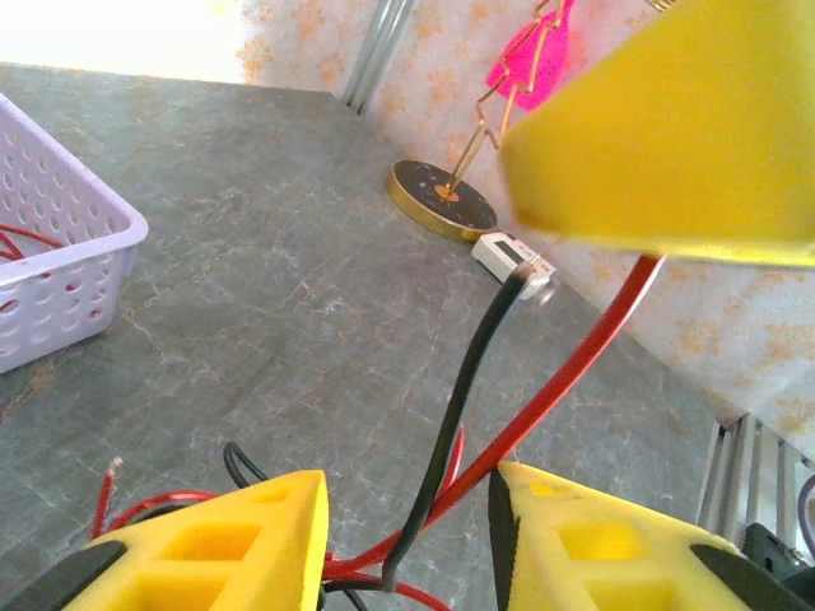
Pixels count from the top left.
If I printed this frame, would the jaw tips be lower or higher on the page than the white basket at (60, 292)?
The jaw tips are lower in the frame.

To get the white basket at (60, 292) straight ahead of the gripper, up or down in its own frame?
Move the gripper down.

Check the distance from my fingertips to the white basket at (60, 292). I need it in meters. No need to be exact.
That's about 0.23 meters.

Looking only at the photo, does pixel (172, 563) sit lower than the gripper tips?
Yes.

